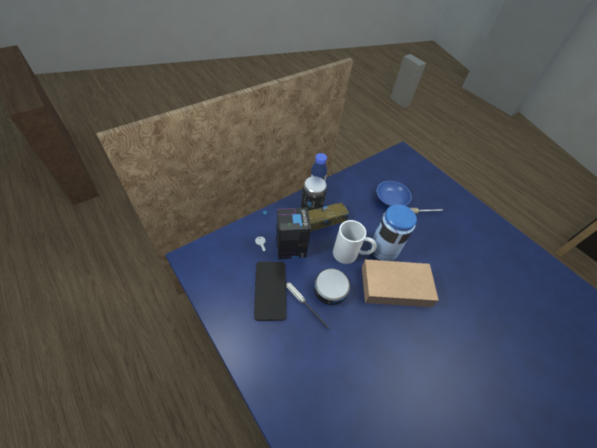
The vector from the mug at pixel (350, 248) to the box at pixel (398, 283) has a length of 14.3 cm.
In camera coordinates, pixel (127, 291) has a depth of 163.7 cm.
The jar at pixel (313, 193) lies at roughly 87.1 cm from the camera.
